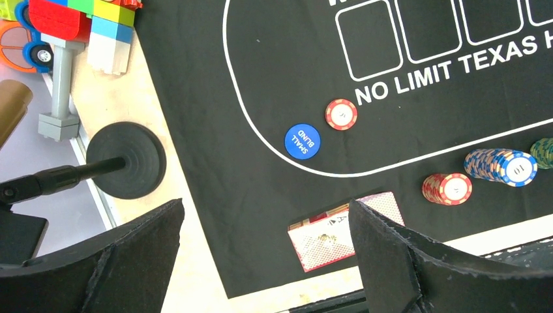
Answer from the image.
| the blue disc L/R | Right |
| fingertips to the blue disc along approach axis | 195 mm |
